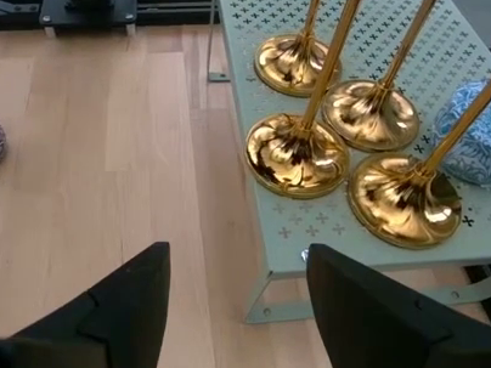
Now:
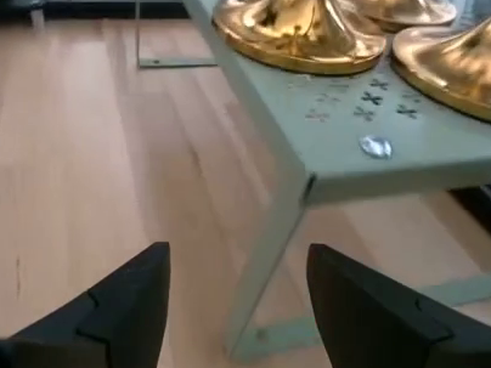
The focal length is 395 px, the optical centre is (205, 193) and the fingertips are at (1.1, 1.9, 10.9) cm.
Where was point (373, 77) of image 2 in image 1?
[331, 198]
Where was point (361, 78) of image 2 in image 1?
[322, 199]
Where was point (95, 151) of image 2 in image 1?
[171, 162]
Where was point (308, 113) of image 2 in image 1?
[280, 230]
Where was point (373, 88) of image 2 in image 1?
[326, 208]
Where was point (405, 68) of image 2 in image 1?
[352, 192]
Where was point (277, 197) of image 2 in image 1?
[258, 270]
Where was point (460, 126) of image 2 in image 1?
[369, 240]
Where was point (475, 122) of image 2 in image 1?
[377, 239]
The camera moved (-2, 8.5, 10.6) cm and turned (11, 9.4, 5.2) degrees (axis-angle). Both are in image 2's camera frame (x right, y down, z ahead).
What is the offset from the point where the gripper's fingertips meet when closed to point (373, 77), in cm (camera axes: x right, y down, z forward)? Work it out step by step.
In image 1: (331, 198)
Lens distortion: small
Corrected for the turn = (331, 198) rotated by (-11, -9.4, -5.2) degrees = (267, 265)
Parallax in y = 265 − 77 = 188 px
Pixels from centre = 265 − 193 = 72 px
Depth = (focal length × move down − pixels from centre × move ahead) / parallax = (395 × 8.5 − 72 × 10.6) / 188 = (3357.5 − 763.2) / 188 = 2594.3 / 188 = 13.8 cm
Right of the camera = (x − centre x) × depth / focal length = (373 − 205) × 13.8 / 395 = 5.9 cm
Down from the camera = (y − centre y) × depth / focal length = (77 − 193) × 13.8 / 395 = -4.1 cm
Offset = (right, down, depth) − fingertips = (5.9, -4.1, 13.8) − (1.1, 1.9, 10.9) = (4.8, -6.0, 2.9) cm
Between the fingers? no
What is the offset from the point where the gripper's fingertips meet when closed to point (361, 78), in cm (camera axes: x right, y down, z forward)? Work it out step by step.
In image 1: (322, 199)
Lens distortion: small
Corrected for the turn = (322, 199) rotated by (-11, -9.4, -5.2) degrees = (259, 267)
Parallax in y = 267 − 78 = 189 px
Pixels from centre = 267 − 193 = 74 px
Depth = (focal length × move down − pixels from centre × move ahead) / parallax = (395 × 8.5 − 74 × 10.6) / 189 = (3357.5 − 784.4) / 189 = 2573.1 / 189 = 13.6 cm
Right of the camera = (x − centre x) × depth / focal length = (361 − 205) × 13.6 / 395 = 5.4 cm
Down from the camera = (y − centre y) × depth / focal length = (78 − 193) × 13.6 / 395 = -4.0 cm
Offset = (right, down, depth) − fingertips = (5.4, -4.0, 13.6) − (1.1, 1.9, 10.9) = (4.3, -5.9, 2.7) cm
Between the fingers? no
